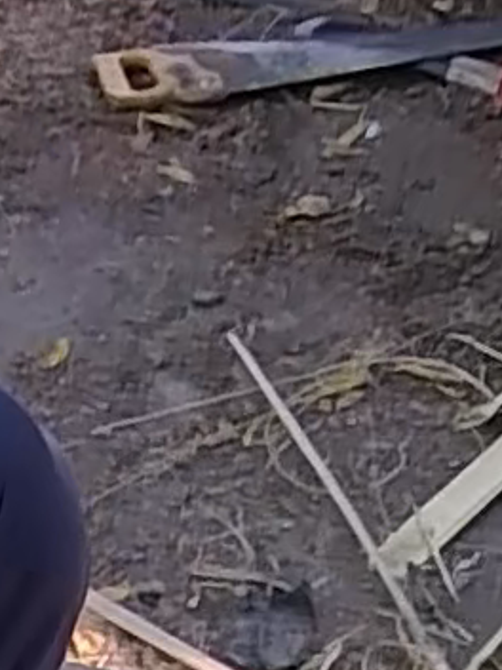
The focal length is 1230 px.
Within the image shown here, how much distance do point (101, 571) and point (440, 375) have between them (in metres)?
0.348

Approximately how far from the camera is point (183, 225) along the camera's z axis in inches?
48.41

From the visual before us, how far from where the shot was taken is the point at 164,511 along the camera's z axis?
92.7 cm

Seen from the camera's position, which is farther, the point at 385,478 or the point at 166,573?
the point at 385,478

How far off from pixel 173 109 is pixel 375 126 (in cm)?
22.3

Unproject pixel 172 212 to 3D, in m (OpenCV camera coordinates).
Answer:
(-0.080, -0.122, 1.245)

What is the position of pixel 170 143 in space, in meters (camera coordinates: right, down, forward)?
(-0.089, -0.208, 1.371)

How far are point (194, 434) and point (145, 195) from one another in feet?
1.245

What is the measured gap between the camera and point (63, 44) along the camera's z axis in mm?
1521

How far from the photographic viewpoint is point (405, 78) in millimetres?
1394

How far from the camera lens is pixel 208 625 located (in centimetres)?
83.3

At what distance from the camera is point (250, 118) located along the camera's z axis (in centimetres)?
139.1

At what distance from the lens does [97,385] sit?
1052 mm

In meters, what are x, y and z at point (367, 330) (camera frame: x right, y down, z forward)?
(0.103, -0.003, 1.103)

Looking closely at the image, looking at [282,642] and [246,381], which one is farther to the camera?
[246,381]

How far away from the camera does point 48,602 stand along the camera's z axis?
0.428 metres

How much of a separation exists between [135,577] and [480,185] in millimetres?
612

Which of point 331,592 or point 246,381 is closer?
point 331,592

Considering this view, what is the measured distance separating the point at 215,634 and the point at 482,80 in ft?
2.506

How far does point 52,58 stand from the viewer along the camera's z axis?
1.507 m

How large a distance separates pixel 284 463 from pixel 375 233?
0.330 m
